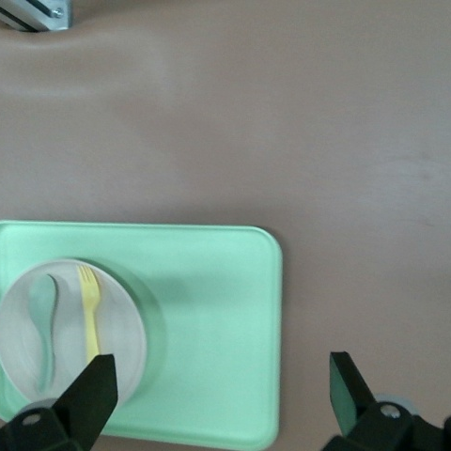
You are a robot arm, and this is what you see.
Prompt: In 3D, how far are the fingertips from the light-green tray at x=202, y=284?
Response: approximately 266mm

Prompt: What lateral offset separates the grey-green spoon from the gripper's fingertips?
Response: left: 235mm

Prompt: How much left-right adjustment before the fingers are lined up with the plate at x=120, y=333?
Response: left: 141mm

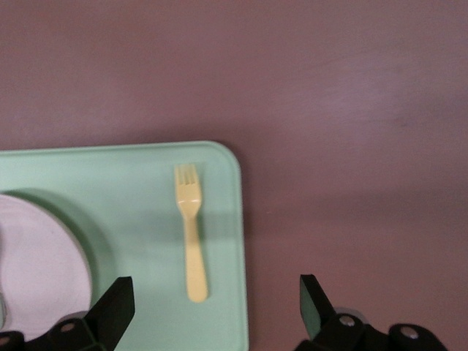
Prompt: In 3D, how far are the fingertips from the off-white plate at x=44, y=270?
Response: approximately 270mm

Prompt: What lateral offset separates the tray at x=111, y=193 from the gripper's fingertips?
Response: left: 123mm

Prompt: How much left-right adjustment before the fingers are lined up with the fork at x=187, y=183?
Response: left: 38mm

